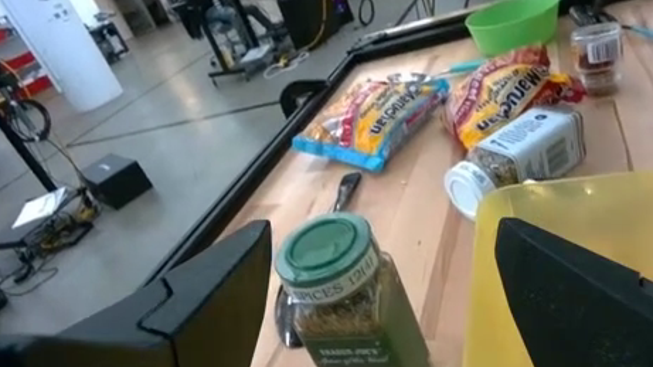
Operator: If the green-lidded spice jar is ranked as less distant from the camera than the packet at 361,126, is that ranking wrong or correct? Answer in JSON.
Robot: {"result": "correct"}
Operator: A laser rangefinder at the camera fires one pulse that strikes both the packet at 361,126 and the green-lidded spice jar. Does the reflection off the packet at 361,126 come back later? Answer in JSON.
Robot: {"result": "yes"}
